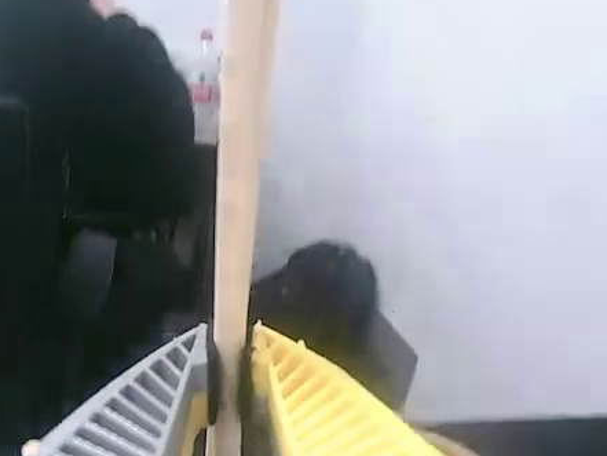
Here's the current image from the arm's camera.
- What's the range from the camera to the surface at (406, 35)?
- 1.012 metres
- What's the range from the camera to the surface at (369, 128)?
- 1.107 metres
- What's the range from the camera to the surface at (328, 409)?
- 0.099 metres
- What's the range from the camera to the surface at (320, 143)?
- 1.233 metres
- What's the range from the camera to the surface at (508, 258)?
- 0.864 metres
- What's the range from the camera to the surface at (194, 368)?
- 0.108 metres
